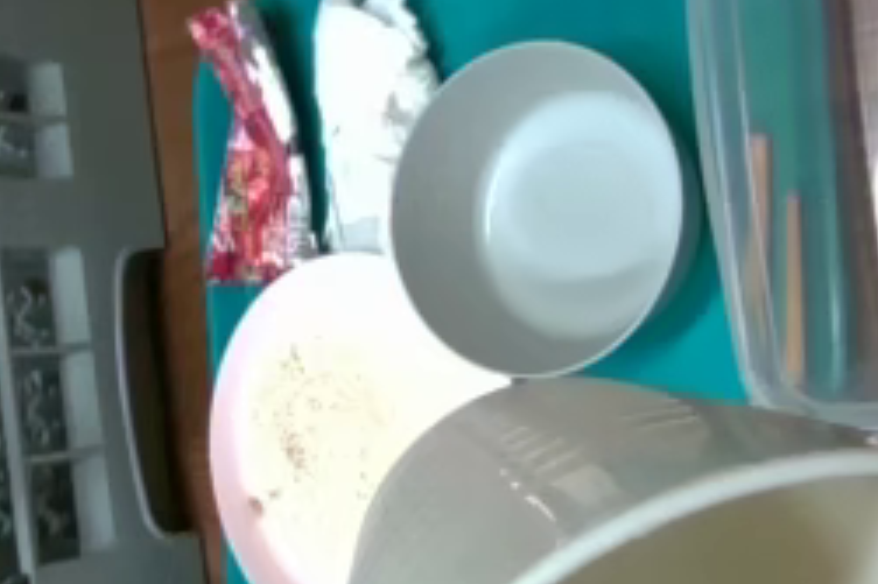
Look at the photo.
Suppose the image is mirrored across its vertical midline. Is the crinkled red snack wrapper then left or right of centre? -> right
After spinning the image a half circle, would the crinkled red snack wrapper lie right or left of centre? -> right
